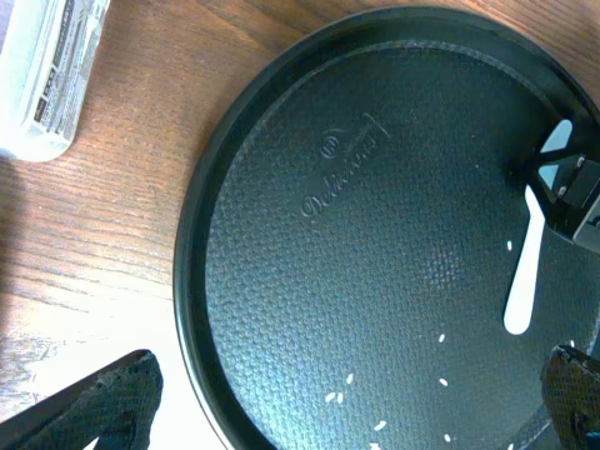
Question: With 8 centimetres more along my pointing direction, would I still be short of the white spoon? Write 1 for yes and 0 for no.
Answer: 1

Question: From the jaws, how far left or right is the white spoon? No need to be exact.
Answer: right 13 centimetres

